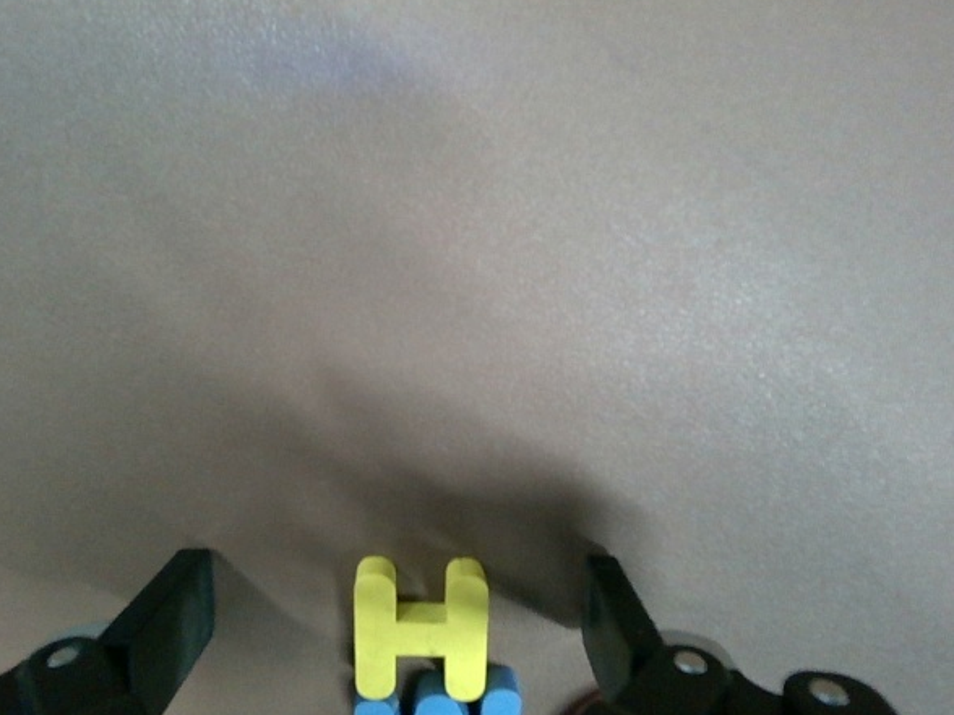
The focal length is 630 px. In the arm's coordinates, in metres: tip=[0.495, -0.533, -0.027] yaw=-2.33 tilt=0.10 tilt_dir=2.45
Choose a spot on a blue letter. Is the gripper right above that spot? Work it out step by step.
Blue letter: pixel (432, 709)
Spot straight below the gripper: (400, 586)
Error right in the image ≈ 0.009 m
Error up in the image ≈ -0.015 m
Image right, in the arm's axes = (cos(yaw), sin(yaw)) = (cos(-2.33), sin(-2.33)) = (-0.688, -0.725)
Image up, in the arm's axes = (-sin(yaw), cos(yaw)) = (0.725, -0.688)
Move = error right · image right + error up · image up = 0.009 · (-0.688, -0.725) + (-0.015) · (0.725, -0.688) = (-0.017, 0.004) m
Target = tip + move = (0.495, -0.533) + (-0.017, 0.004) = (0.478, -0.529) m
Length of the move = √((-0.017)² + 0.004²) = 0.017 m
Lined up (within 0.02 m)? 0.017 < 0.02, so yes
